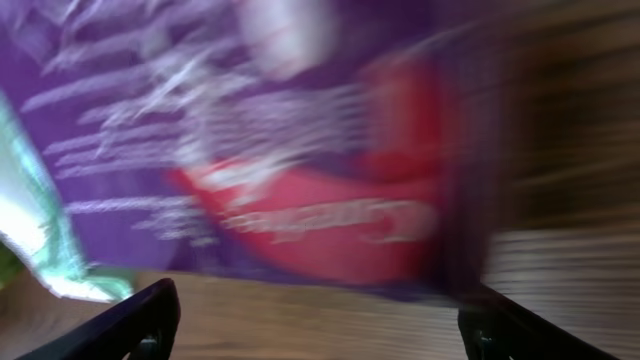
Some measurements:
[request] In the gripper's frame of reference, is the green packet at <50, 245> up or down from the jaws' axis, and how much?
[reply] down 26 mm
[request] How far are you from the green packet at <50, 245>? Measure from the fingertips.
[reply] about 149 mm
